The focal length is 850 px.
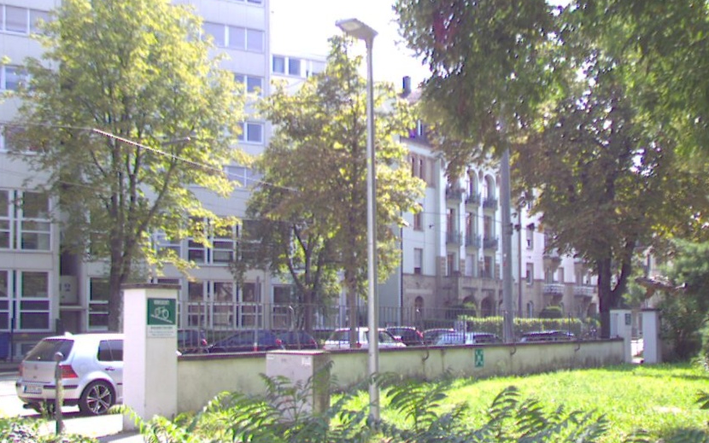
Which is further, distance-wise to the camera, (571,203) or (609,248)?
(571,203)

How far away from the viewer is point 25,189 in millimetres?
40663

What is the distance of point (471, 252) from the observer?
71700 millimetres

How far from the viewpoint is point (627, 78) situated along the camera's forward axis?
4.95 m

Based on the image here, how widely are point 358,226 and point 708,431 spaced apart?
46.0 feet

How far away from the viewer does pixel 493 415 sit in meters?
10.4

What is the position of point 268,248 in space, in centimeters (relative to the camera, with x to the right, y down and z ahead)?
(-482, 153, 4789)

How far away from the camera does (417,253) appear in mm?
66160

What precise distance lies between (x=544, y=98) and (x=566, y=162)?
27.0m

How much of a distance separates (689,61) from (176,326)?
8062 millimetres

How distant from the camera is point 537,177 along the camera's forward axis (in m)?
32.3

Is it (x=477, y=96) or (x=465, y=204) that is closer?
(x=477, y=96)

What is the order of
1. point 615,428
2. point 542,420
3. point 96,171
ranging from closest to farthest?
1. point 615,428
2. point 542,420
3. point 96,171

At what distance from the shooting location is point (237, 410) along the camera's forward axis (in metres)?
11.3

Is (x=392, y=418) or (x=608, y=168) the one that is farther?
(x=608, y=168)

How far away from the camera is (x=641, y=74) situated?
498cm

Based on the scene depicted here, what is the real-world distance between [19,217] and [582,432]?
1441 inches

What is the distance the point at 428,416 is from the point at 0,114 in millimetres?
35684

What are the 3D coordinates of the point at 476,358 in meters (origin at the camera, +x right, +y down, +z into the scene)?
(2.60, 2.85, 18.02)

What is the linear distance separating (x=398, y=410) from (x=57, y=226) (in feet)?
98.5

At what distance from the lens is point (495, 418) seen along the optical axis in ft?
32.9

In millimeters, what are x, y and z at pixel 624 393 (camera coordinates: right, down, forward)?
(4149, 2572, 12880)

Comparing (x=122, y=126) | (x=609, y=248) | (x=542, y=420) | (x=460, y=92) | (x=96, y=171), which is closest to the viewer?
(x=460, y=92)
